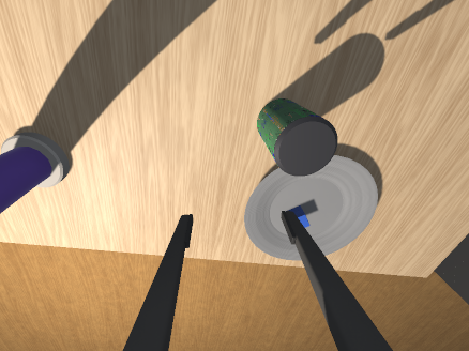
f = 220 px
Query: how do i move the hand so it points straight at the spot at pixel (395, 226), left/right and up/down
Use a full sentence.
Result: To aim the arm at the spot at pixel (395, 226), jog it 34.2 cm to the right and 18.3 cm down.
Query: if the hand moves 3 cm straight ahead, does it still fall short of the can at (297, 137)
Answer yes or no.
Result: Yes.
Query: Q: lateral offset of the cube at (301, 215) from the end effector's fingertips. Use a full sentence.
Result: The horizontal offset in the image from the tool tip to the cube at (301, 215) is 13.2 cm to the right.
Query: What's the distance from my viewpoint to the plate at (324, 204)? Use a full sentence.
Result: The distance from the camera to the plate at (324, 204) is 40.7 cm.
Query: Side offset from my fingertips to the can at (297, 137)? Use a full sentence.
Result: Centering the tool tip on the can at (297, 137) calls for a sideways translation of 6.5 cm to the right.
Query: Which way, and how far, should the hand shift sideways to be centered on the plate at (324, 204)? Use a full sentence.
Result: The left/right displacement of the plate at (324, 204) relative to the tool tip is 18.4 cm to the right.
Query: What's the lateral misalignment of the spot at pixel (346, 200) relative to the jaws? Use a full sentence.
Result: In the left-right direction, the spot at pixel (346, 200) is displaced from the claw by 22.0 cm to the right.
